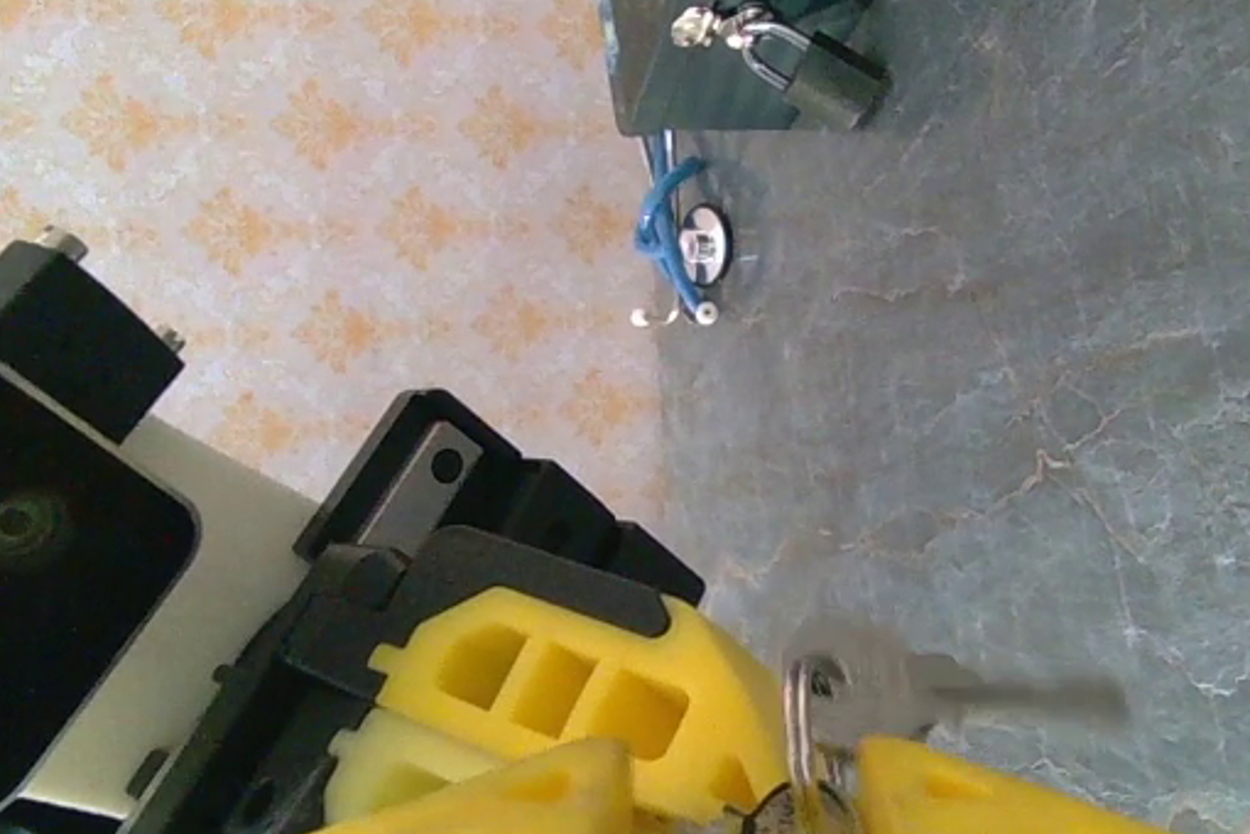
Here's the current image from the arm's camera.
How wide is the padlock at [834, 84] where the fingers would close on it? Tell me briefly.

I'd estimate 0.027 m.

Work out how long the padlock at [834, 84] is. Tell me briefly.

Looks like 0.053 m.

